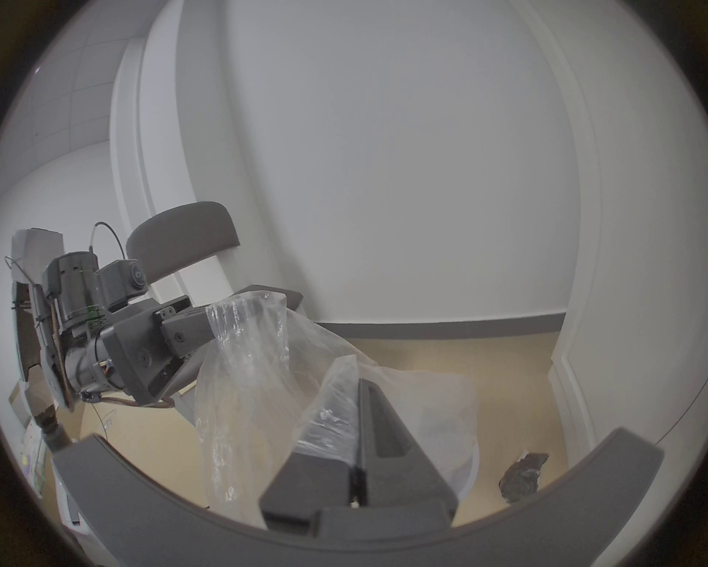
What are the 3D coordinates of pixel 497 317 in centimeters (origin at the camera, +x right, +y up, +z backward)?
(53.6, -12.4, -60.2)

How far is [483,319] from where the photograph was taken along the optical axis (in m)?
0.628

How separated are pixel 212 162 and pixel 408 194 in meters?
0.756

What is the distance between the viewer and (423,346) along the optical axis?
2.434ft

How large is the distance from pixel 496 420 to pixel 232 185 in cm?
122.5

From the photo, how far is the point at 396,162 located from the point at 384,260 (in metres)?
0.327

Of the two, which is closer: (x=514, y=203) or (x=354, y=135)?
(x=514, y=203)

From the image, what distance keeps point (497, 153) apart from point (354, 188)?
44.9 centimetres

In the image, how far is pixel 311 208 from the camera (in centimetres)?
68.4

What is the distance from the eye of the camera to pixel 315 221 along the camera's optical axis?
0.706 m

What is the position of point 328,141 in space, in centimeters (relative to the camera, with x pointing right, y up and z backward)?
(-8.5, 47.8, -54.5)

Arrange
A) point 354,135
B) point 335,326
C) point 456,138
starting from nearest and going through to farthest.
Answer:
1. point 456,138
2. point 354,135
3. point 335,326

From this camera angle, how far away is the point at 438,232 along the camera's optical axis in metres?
0.559

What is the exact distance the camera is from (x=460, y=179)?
1.521 feet

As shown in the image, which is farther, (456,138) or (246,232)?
(246,232)

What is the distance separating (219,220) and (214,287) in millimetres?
301

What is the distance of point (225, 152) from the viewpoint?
0.610 meters

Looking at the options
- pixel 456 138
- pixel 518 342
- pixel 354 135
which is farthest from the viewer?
pixel 518 342

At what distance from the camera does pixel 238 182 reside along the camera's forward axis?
677 millimetres

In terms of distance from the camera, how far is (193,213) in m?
0.503

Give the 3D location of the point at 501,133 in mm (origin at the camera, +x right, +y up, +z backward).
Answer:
(408, 413, -353)

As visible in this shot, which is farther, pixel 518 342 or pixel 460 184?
pixel 518 342

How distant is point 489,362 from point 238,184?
1.205 m
